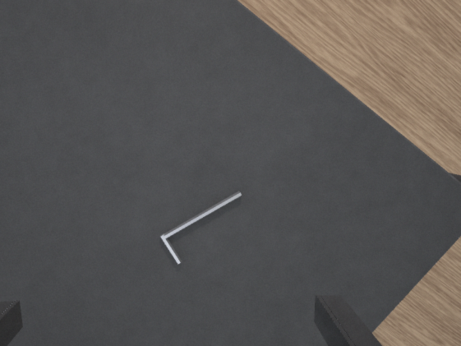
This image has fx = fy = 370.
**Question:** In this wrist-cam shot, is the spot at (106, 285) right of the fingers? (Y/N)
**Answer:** N.

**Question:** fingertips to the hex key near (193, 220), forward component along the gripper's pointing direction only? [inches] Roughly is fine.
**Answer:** 8 inches or so.

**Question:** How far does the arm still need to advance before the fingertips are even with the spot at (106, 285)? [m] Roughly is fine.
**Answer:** I'd say 0.21 meters.

